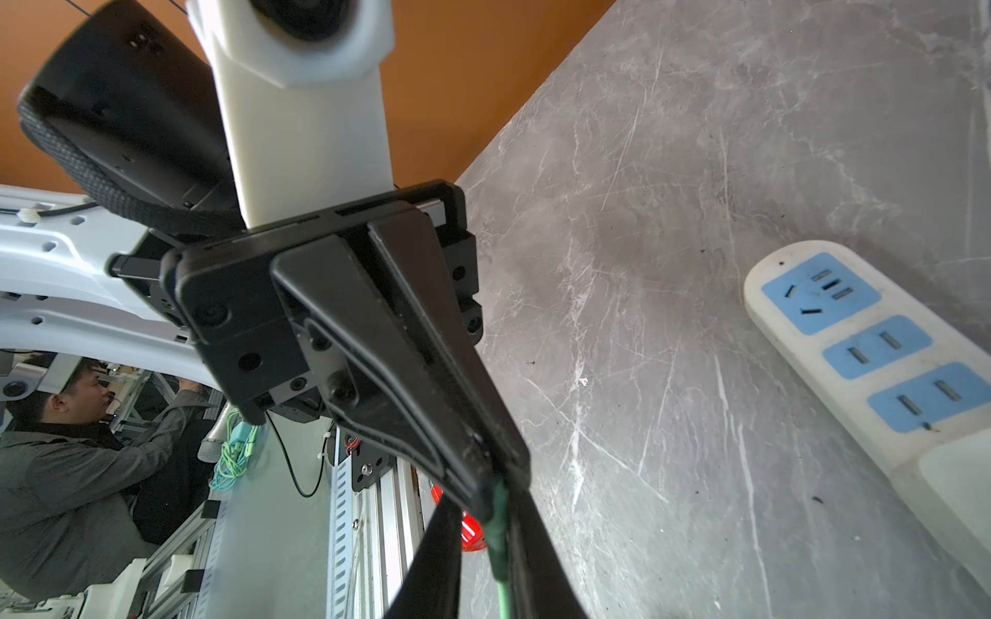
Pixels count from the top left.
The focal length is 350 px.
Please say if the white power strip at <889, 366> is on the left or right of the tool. right
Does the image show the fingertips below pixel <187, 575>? no
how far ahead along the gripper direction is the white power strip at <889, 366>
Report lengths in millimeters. approximately 64mm
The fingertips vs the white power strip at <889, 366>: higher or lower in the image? lower
